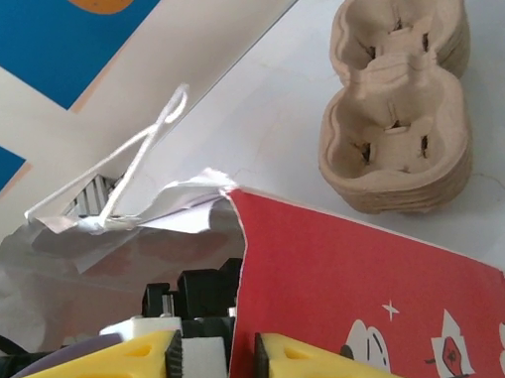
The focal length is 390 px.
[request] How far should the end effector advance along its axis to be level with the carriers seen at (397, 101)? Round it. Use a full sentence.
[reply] The gripper's remaining advance to be level with the carriers seen at (397, 101) is 0.26 m.
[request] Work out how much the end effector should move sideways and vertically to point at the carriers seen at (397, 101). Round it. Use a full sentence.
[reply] Lining up the fingers on the carriers seen at (397, 101) means moving them 0.15 m to the right and 0.01 m up.
